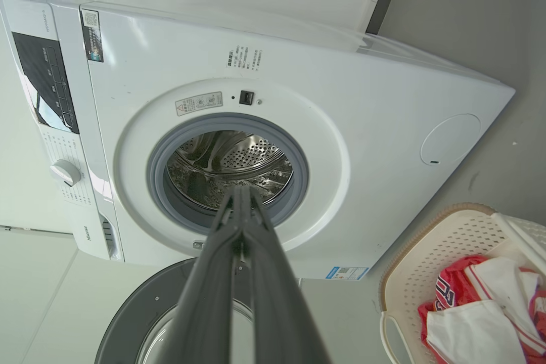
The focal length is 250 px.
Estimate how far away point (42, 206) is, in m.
1.425
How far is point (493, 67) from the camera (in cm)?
47.3
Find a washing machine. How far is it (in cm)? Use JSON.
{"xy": [196, 99], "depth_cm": 42.3}
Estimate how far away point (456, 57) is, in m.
0.557
